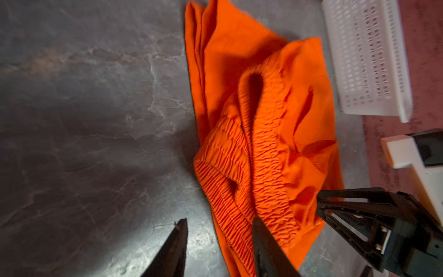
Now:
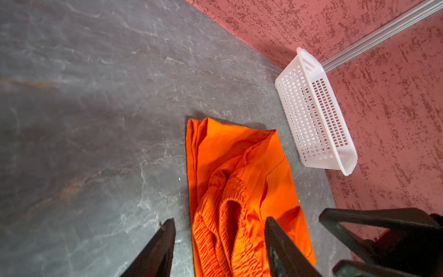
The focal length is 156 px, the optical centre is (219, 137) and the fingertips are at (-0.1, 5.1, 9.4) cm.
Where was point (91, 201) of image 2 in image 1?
[82, 87]
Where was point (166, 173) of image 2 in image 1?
[183, 77]
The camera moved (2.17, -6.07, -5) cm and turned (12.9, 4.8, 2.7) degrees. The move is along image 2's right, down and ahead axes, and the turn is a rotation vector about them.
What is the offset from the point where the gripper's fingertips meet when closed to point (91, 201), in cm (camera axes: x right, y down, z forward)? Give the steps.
Same point in image 1: (82, 87)
Lens distortion: small, but non-square pixels can throw off triangulation
Depth by eye ≈ 14.9 cm
Right of the camera ≈ -12.3 cm
Down from the camera ≈ 5.7 cm
Offset = (right, down, depth) - fingertips = (-12.3, 5.7, 14.9) - (-0.1, 5.1, 9.4) = (-12.2, 0.6, 5.5) cm
Would closing now pinch that exact spot? no
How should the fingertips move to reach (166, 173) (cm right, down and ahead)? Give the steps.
Same point in image 1: (183, 77)
Lens distortion: small, but non-square pixels can throw off triangulation
Depth by eye ≈ 20.4 cm
Right of the camera ≈ -7.1 cm
Down from the camera ≈ 4.4 cm
Offset = (right, down, depth) - fingertips = (-7.1, 4.4, 20.4) - (-0.1, 5.1, 9.4) = (-7.0, -0.7, 11.0) cm
Would closing now pinch that exact spot? no
